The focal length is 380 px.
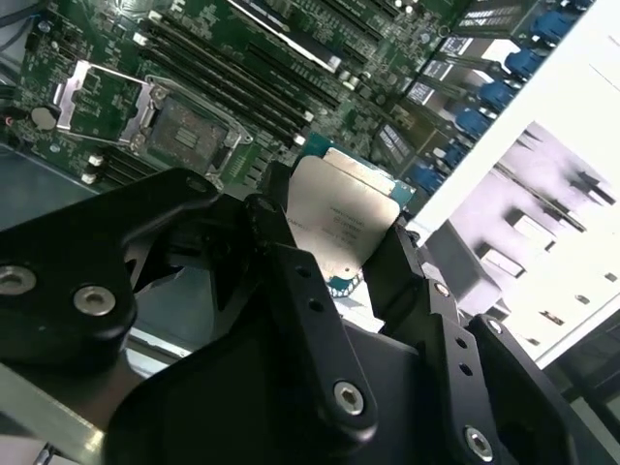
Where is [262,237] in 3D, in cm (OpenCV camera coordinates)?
(-1.1, 0.2, 9.4)

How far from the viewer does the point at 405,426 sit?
2.78 inches

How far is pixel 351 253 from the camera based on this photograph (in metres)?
0.149

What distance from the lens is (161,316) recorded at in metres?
0.289

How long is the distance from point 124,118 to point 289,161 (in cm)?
15.3

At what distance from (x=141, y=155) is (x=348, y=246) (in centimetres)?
27.9

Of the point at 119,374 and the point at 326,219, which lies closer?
the point at 119,374

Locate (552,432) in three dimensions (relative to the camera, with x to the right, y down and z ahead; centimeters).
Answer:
(5.4, 4.5, 8.4)

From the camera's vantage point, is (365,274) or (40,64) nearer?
(365,274)

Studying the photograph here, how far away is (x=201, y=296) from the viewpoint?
0.342 m

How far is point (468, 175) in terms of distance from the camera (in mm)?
209

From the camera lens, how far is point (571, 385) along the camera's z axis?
1.461m

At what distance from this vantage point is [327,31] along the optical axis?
30.9 centimetres

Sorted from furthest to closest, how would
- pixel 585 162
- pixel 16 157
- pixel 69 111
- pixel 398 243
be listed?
pixel 585 162, pixel 16 157, pixel 69 111, pixel 398 243

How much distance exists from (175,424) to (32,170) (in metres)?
0.377

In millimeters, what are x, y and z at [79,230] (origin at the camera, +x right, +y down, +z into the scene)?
(-43, 0, 72)

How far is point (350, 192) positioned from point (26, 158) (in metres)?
0.350

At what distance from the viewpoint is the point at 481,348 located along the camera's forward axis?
0.106 m

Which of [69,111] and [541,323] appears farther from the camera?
[541,323]

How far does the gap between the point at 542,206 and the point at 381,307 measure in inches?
13.67

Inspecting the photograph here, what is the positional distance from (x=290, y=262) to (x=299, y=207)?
0.187 ft

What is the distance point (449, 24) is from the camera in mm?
310

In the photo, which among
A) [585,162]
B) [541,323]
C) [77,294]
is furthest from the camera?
[541,323]
